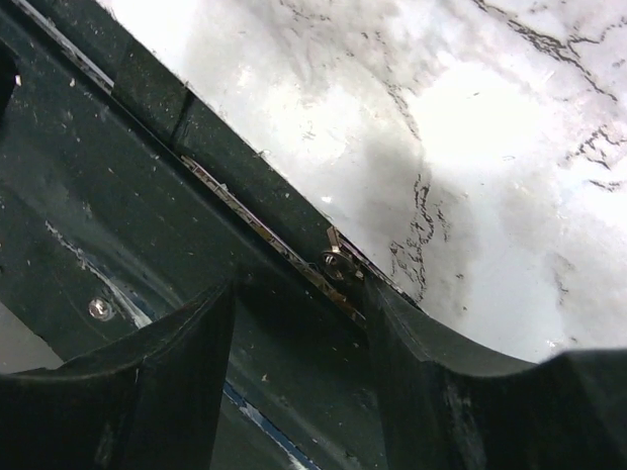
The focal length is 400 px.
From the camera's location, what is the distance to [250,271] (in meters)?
0.153

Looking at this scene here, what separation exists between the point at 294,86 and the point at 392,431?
0.103 m

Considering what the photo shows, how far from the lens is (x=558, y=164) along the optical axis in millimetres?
110

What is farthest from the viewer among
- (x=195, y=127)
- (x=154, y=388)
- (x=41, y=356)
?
(x=41, y=356)

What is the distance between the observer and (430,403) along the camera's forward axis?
0.063 metres

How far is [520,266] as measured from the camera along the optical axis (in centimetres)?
12.0

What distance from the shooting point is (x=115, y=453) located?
0.062m

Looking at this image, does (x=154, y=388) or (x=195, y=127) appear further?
(x=195, y=127)

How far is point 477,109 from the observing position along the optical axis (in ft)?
0.369

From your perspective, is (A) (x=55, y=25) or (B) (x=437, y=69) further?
(A) (x=55, y=25)

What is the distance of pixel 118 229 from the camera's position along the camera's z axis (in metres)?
0.166

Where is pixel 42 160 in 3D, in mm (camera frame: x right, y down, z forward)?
(-115, -32, 168)

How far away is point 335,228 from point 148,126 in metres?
0.086

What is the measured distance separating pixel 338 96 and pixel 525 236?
7.1cm

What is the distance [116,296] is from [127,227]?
0.105 ft

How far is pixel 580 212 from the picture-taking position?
111 millimetres

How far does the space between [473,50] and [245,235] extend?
97 millimetres

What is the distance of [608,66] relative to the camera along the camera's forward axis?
10.0 centimetres

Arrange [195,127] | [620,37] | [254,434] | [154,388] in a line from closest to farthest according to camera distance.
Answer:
[154,388] → [620,37] → [195,127] → [254,434]

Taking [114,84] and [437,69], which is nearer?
[437,69]

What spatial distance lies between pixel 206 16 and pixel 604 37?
115 mm

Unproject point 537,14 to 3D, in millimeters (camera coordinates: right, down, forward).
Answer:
(58, -57, 102)

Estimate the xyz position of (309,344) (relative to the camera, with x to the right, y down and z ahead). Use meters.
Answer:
(-0.001, 0.042, 0.154)
